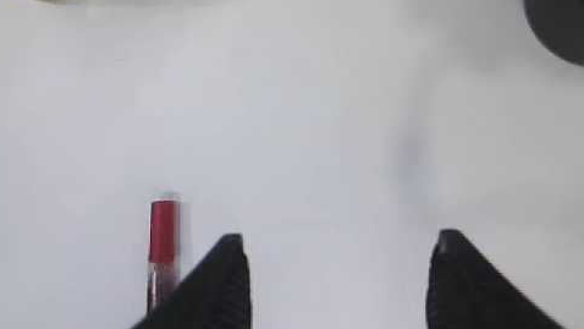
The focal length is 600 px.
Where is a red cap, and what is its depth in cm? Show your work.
Position in the image: (164, 215)
Edges: (162, 262), (164, 201)
Size in the image = √((164 − 162)² + (262 − 201)²) = 61 px
True size ≈ 3.3 cm
Distance from the camera = focal length × true size ÷ size in the image = 600 × 3.3 ÷ 61 = 32.5 cm
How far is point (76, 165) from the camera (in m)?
0.359
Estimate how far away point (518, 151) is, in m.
0.307
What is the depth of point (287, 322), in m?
0.327
